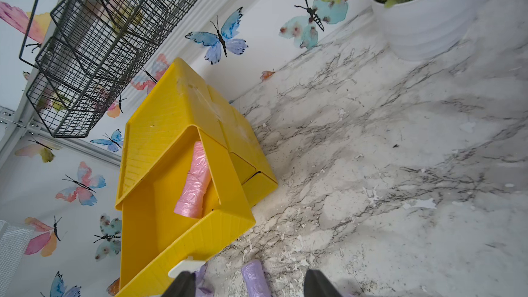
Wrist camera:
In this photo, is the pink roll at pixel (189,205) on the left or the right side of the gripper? Left.
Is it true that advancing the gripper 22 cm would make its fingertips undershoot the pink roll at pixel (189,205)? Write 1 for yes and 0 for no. 0
